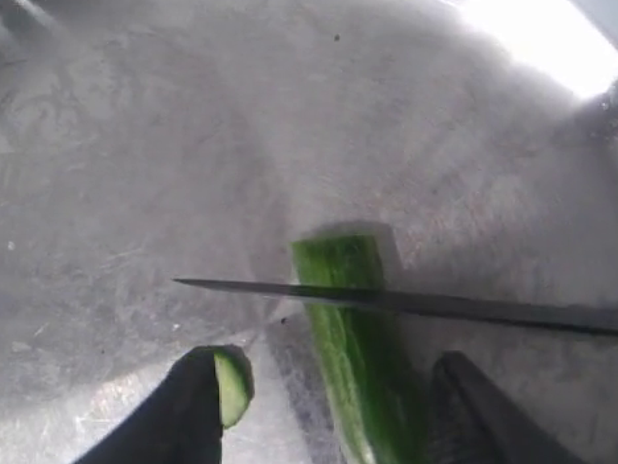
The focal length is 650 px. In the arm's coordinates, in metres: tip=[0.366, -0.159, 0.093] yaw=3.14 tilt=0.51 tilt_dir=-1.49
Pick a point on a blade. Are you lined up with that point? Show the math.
Blade: pixel (452, 309)
Going straight down, the gripper lands at: (333, 373)
Error right in the image ≈ 0.034 m
Error up in the image ≈ 0.018 m
Image right, in the arm's axes = (cos(yaw), sin(yaw)) = (cos(3.14), sin(3.14)) = (-1.000, 0.002)
Image up, in the arm's axes = (-sin(yaw), cos(yaw)) = (-0.002, -1.000)
Move = error right × image right + error up × image up = 0.034 × (-1.000, 0.002) + 0.018 × (-0.002, -1.000) = (-0.034, -0.018) m
Target = tip + move = (0.366, -0.159) + (-0.034, -0.018) = (0.332, -0.177) m
Distance to move = √((-0.034)² + (-0.018)²) = 0.038 m
Lined up (within 0.02 m)? 0.038 ≥ 0.02, so no
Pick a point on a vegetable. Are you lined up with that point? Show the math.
Vegetable: pixel (362, 376)
Going straight down, the gripper lands at: (333, 373)
Error right in the image ≈ 0.008 m
Error up in the image ≈ 0.000 m
Image right, in the arm's axes = (cos(yaw), sin(yaw)) = (cos(3.14), sin(3.14)) = (-1.000, 0.002)
Image up, in the arm's axes = (-sin(yaw), cos(yaw)) = (-0.002, -1.000)
Move = error right × image right + error up × image up = 0.008 × (-1.000, 0.002) + 0.000 × (-0.002, -1.000) = (-0.008, 0.000) m
Target = tip + move = (0.366, -0.159) + (-0.008, 0.000) = (0.358, -0.159) m
Distance to move = √((-0.008)² + 0.000²) = 0.008 m
Lined up (within 0.02 m)? 0.008 < 0.02, so yes
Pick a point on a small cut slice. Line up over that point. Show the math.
Small cut slice: pixel (234, 386)
Going straight down, the gripper lands at: (333, 373)
Error right in the image ≈ -0.029 m
Error up in the image ≈ -0.004 m
Image right, in the arm's axes = (cos(yaw), sin(yaw)) = (cos(3.14), sin(3.14)) = (-1.000, 0.002)
Image up, in the arm's axes = (-sin(yaw), cos(yaw)) = (-0.002, -1.000)
Move = error right × image right + error up × image up = -0.029 × (-1.000, 0.002) + (-0.004) × (-0.002, -1.000) = (0.029, 0.004) m
Target = tip + move = (0.366, -0.159) + (0.029, 0.004) = (0.395, -0.155) m
Distance to move = √(0.029² + 0.004²) = 0.029 m
Lined up to begin with (within 0.02 m)? 0.029 ≥ 0.02, so no
